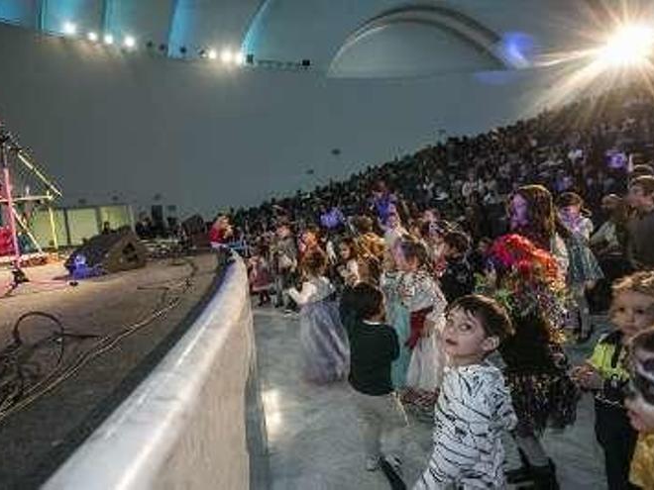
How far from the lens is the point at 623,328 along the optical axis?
2.62 meters

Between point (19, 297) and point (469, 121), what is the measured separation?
2148cm

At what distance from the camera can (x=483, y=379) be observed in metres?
2.66

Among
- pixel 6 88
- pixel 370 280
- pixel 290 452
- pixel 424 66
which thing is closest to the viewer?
pixel 290 452

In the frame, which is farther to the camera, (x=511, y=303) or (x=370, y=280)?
(x=370, y=280)

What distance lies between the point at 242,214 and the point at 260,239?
6656 millimetres

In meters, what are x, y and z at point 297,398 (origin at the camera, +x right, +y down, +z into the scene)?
(-0.23, 1.20, 5.30)

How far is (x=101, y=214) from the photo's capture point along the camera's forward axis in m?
18.8

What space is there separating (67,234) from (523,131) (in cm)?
1225

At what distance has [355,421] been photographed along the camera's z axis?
4674 mm

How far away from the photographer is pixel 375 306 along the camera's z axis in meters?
3.96

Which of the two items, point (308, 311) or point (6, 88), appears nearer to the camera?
point (308, 311)

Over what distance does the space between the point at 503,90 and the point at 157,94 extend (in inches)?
488

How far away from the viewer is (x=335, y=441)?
14.2 ft

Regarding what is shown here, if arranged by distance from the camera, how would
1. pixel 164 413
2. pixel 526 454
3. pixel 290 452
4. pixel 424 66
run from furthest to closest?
pixel 424 66, pixel 290 452, pixel 526 454, pixel 164 413

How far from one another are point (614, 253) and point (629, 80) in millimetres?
14396

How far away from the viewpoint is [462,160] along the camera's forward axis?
17256 millimetres

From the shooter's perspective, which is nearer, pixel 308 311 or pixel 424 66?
pixel 308 311

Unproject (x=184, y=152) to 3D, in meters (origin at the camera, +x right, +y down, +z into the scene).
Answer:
(-4.36, -2.82, 20.59)

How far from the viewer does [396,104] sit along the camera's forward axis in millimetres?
23977

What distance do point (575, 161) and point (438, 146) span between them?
9.26 metres

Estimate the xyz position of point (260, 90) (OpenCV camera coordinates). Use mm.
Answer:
(-2232, -5151, 22498)

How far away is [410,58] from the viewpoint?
25.3m
